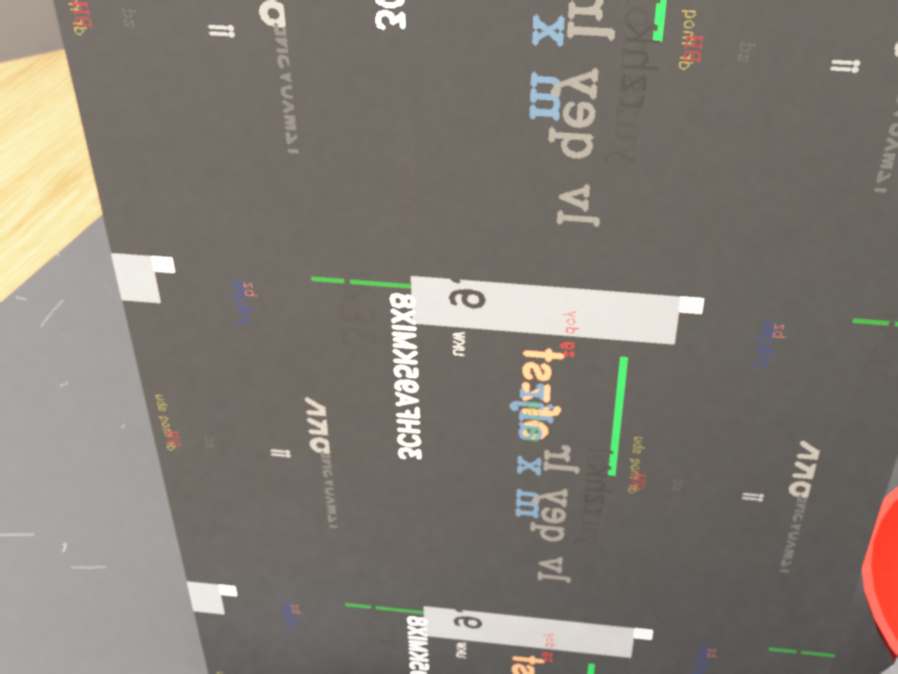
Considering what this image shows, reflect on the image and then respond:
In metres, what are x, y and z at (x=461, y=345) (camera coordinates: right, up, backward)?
(0.003, -0.002, -0.320)

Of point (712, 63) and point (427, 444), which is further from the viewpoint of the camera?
point (427, 444)

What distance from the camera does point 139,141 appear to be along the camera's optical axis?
0.958 ft

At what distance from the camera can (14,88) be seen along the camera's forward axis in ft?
8.541

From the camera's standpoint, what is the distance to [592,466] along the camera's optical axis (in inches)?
13.44

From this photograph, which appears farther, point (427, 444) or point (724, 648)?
point (724, 648)

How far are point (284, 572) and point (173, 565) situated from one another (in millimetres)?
104

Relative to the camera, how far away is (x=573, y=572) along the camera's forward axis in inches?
14.61

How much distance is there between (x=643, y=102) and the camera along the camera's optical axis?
268 millimetres

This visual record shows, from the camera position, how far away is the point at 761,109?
0.871 feet

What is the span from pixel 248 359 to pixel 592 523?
0.105 metres

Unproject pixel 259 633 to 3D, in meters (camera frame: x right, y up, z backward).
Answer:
(-0.060, -0.095, -0.412)

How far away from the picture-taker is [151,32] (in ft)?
0.896

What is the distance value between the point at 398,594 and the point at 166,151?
6.35 inches

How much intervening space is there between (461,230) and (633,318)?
0.047 m

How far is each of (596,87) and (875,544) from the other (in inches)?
9.35

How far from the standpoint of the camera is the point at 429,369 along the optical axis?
1.070ft

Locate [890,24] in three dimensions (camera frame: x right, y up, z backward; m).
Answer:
(0.085, 0.060, -0.250)

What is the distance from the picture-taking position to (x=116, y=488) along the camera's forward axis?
1.666 feet

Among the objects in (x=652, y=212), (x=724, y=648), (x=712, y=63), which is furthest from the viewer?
(x=724, y=648)

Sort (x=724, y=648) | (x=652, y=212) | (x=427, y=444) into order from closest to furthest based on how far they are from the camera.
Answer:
(x=652, y=212) → (x=427, y=444) → (x=724, y=648)
